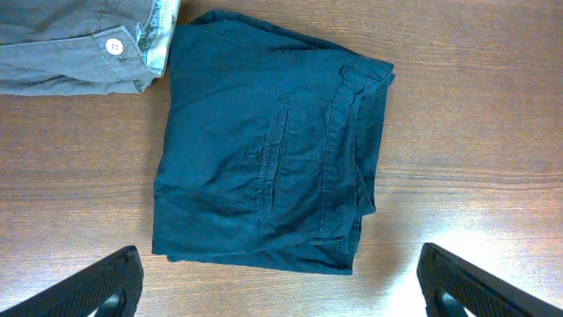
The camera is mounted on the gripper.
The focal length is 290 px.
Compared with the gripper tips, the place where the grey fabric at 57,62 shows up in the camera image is higher.
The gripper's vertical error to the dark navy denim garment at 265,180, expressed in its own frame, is 9 cm down.
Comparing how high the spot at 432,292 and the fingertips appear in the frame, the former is lower.
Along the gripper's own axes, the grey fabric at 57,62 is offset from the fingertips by 22 cm to the left, 4 cm up and 22 cm forward.
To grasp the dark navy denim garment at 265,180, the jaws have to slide left.
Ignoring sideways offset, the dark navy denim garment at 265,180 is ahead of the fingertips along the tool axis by 21 cm.
